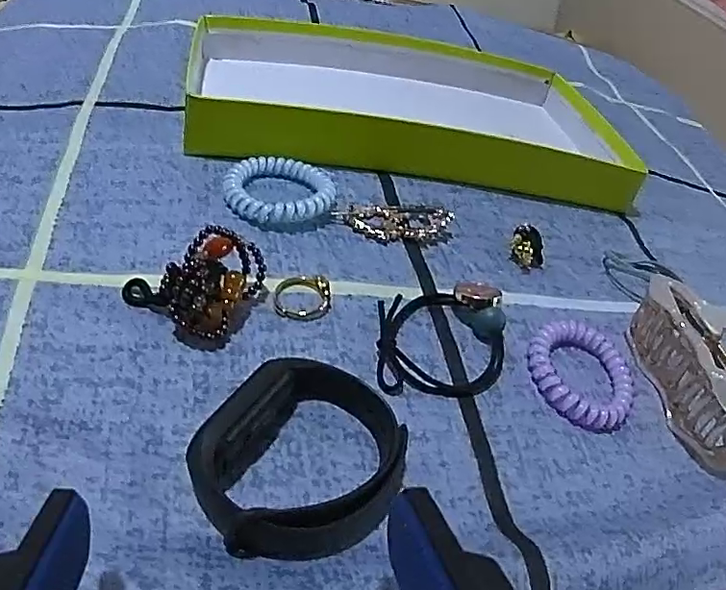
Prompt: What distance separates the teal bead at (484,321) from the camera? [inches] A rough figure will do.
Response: 9in

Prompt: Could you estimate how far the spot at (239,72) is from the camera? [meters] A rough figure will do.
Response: 0.37m

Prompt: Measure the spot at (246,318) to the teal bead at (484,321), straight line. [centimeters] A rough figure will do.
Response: 9cm

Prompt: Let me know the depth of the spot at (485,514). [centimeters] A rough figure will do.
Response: 17cm

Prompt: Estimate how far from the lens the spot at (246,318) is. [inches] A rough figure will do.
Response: 8in

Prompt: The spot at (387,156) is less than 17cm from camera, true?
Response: no

